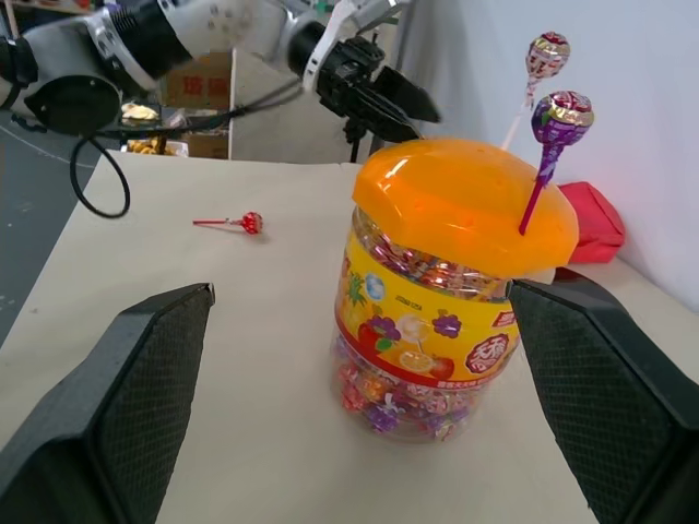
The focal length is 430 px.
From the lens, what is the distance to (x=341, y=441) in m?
0.331

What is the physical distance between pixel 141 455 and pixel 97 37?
359 millimetres

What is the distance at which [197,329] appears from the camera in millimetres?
92

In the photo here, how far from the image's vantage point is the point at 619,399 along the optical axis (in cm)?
6.4

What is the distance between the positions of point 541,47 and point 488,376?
0.711 ft

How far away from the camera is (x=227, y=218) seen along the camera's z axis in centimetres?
57.1

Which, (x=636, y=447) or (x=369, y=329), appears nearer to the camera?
(x=636, y=447)

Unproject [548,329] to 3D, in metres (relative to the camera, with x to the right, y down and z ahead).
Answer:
(0.042, 0.014, 0.085)

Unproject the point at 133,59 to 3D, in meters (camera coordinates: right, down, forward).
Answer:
(-0.161, -0.158, 0.335)

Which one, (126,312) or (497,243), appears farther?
(497,243)

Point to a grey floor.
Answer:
[23,230]

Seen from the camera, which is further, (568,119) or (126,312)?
(568,119)

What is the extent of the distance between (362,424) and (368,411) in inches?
0.64

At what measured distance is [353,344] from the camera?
0.313 m

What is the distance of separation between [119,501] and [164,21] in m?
0.361

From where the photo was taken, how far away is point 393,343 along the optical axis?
283mm

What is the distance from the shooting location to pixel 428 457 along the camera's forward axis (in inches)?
13.01

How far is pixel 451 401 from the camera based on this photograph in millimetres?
309
